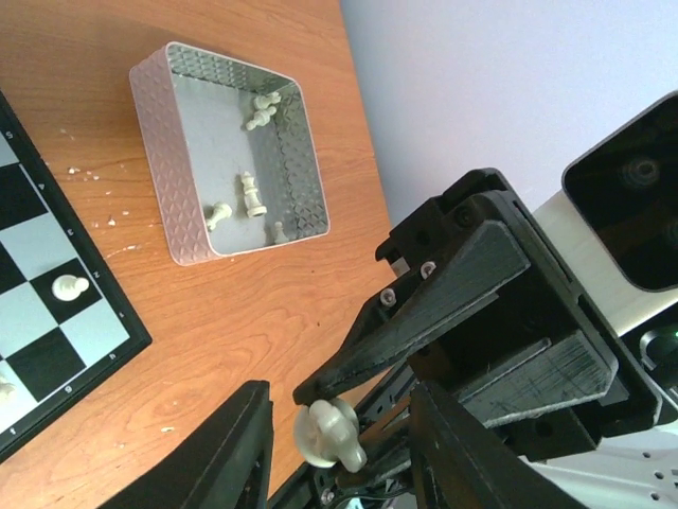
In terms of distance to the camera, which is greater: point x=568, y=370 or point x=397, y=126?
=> Point x=397, y=126
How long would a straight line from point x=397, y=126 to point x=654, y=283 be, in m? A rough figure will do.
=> About 0.66 m
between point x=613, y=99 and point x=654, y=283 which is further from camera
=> Point x=613, y=99
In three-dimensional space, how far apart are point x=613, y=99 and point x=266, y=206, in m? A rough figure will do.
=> About 0.51 m
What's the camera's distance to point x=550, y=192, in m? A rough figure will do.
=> About 0.64 m
